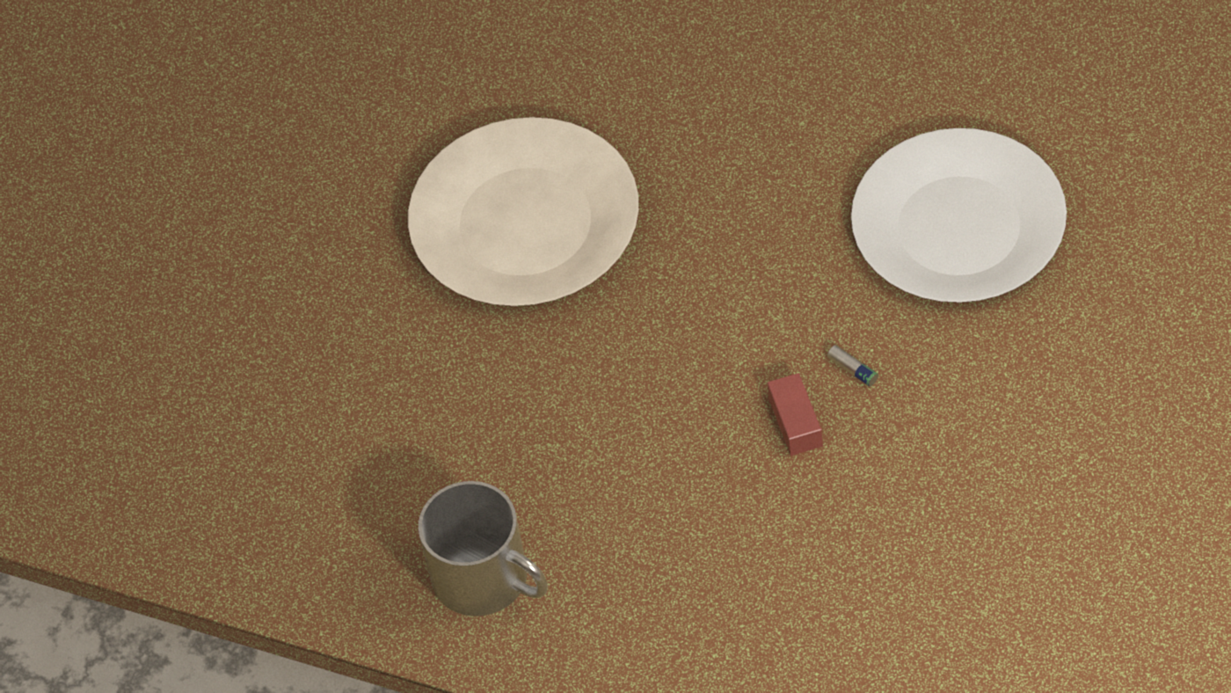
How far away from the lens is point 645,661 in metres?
3.411

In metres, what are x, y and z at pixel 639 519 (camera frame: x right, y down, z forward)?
(0.022, 0.155, 3.494)

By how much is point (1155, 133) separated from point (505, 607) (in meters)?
0.782

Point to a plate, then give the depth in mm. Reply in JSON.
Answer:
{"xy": [523, 211], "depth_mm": 3693}

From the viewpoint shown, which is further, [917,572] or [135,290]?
[135,290]

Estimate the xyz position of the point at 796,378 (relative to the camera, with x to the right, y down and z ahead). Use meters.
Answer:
(0.164, 0.029, 3.528)

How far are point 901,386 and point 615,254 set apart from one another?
30.1 cm

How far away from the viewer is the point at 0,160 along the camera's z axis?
3.789m

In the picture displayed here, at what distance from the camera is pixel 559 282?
142.94 inches

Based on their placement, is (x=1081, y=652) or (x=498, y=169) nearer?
(x=1081, y=652)

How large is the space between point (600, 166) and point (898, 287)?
1.052 ft

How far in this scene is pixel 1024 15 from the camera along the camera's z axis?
3775 millimetres

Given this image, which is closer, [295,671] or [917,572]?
[917,572]

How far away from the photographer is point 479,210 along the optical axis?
3698mm

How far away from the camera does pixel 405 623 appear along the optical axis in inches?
136.02

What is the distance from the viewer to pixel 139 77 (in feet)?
12.571

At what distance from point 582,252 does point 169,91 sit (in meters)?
0.468

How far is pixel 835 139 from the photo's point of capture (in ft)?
12.179
